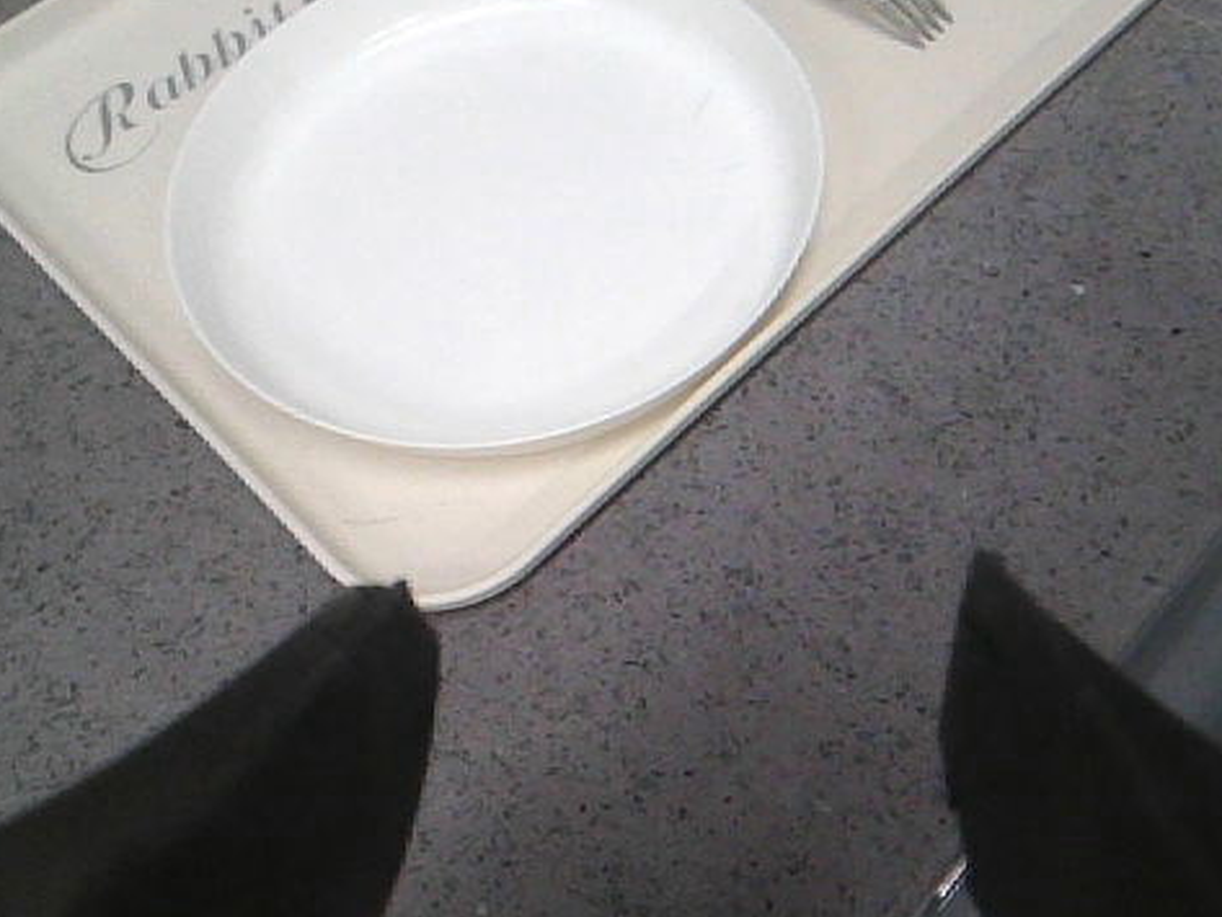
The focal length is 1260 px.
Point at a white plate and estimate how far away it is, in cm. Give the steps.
Location: (499, 192)
Edge pixels: (169, 197), (817, 197)
Span in the image = 817 − 169 = 648 px
Real span ≈ 18.2 cm
Distance from the camera = focal length × real span ÷ span in the image = 1260 × 18.2 ÷ 648 = 35.4 cm
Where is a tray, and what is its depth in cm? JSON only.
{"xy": [58, 114], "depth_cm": 40.6}
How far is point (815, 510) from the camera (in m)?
0.315
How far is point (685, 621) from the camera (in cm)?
30.3
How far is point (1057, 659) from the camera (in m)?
0.100
